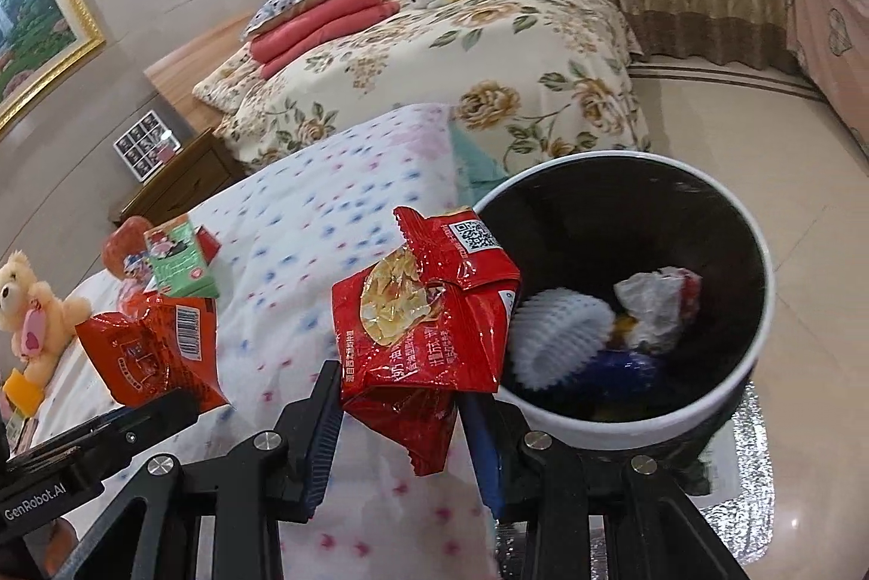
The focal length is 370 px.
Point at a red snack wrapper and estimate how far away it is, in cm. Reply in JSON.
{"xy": [426, 307], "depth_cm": 10.7}
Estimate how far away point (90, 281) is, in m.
0.616
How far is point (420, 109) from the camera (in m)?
0.378
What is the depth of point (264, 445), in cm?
7.4
